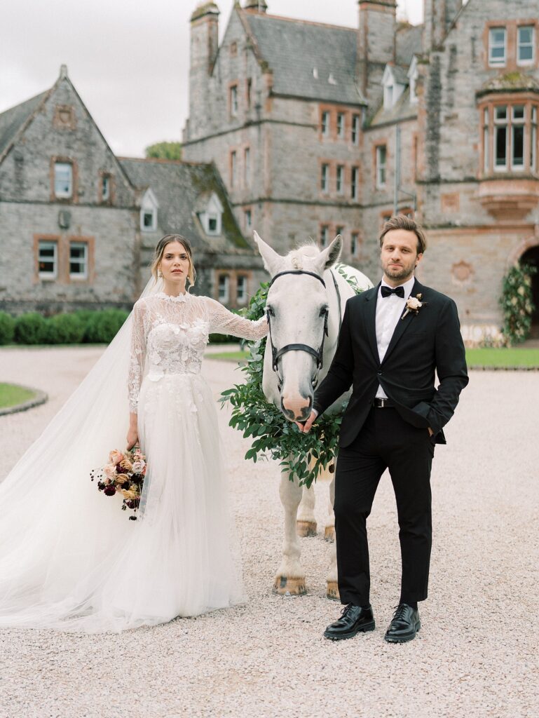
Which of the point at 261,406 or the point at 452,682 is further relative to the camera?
the point at 261,406

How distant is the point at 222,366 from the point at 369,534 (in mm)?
16134

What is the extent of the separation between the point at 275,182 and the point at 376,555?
3777cm

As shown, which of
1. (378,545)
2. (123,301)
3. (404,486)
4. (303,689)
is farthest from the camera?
(123,301)

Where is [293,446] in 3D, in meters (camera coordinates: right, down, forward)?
(0.15, 0.55, 5.62)

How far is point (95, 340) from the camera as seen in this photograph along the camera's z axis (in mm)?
36500

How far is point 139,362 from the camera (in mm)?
5695

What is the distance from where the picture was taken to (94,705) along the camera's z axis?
4102mm

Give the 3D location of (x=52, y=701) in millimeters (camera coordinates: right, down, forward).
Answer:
(-1012, 1600, 4141)

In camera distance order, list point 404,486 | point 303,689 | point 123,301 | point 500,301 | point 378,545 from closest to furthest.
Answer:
1. point 303,689
2. point 404,486
3. point 378,545
4. point 500,301
5. point 123,301

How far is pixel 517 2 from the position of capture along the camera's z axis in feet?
111

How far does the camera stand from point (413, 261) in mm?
5043

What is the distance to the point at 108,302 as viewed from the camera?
131ft

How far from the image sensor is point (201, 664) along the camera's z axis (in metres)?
4.59

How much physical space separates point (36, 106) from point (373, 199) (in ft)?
56.4

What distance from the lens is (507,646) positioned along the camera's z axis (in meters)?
4.90

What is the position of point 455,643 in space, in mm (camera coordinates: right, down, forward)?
(1036, 1585, 4941)

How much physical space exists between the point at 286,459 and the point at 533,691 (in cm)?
256

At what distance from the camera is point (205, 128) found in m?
47.5

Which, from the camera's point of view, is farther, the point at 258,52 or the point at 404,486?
the point at 258,52

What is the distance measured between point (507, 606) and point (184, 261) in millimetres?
2995

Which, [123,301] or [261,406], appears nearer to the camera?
[261,406]

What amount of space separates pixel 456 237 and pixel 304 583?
30.2 meters
